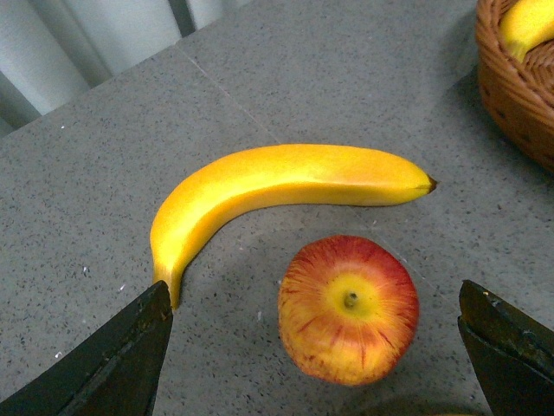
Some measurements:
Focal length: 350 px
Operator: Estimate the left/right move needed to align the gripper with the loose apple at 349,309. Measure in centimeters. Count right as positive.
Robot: 2.2
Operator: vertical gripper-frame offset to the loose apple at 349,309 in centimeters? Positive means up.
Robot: -4.1
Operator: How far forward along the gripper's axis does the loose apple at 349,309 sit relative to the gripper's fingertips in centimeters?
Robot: 3.0
